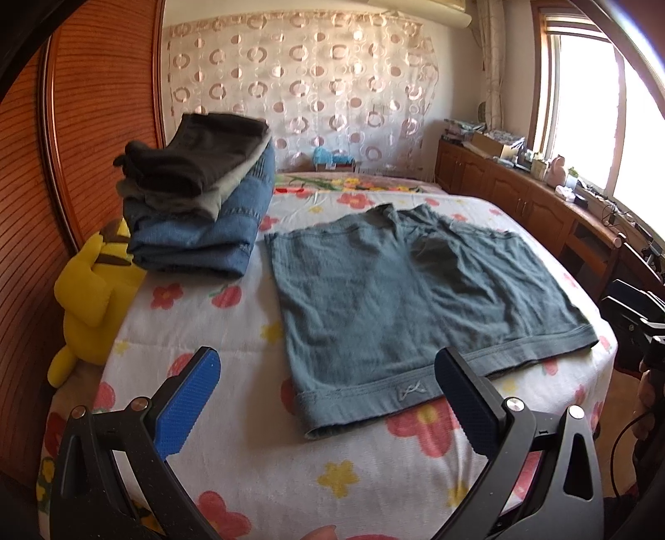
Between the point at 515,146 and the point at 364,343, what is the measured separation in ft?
6.679

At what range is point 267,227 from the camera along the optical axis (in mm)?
360

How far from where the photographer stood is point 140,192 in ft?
0.704

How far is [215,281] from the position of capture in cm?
26.7

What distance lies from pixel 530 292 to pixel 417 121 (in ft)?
6.737

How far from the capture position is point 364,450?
0.142 m

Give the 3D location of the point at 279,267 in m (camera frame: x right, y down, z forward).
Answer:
(-0.050, -0.014, 0.280)

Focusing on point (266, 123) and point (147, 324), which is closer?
point (147, 324)

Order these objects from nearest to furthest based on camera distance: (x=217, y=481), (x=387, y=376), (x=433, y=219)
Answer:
1. (x=217, y=481)
2. (x=387, y=376)
3. (x=433, y=219)

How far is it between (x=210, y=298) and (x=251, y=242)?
72 mm

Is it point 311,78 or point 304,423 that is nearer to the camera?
point 304,423

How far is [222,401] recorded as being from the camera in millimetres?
164

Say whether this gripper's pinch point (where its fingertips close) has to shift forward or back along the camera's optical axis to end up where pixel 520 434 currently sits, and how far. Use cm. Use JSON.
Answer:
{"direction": "back", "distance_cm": 8.4}

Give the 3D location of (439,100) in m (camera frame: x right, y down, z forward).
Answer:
(0.965, -1.526, 1.638)

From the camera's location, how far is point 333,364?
0.188m

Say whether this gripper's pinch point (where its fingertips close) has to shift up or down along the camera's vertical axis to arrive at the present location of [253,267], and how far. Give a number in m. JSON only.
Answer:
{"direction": "up", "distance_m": 0.050}

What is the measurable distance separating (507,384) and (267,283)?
0.256 metres

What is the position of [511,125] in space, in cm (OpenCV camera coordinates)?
(149.0, -125.4, 139.0)

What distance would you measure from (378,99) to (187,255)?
6.719ft

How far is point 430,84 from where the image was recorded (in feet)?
5.055

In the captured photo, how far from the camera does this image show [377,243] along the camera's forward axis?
0.316 m

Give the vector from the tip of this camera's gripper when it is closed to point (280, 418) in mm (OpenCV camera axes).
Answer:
(-31, 60, 28)

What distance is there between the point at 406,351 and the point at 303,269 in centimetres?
14.0

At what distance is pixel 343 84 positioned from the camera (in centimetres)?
154.6

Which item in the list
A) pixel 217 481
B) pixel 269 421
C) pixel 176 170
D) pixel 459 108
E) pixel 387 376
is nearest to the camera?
pixel 217 481

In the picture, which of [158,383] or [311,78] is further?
[311,78]

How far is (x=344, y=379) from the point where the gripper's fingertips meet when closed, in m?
0.063
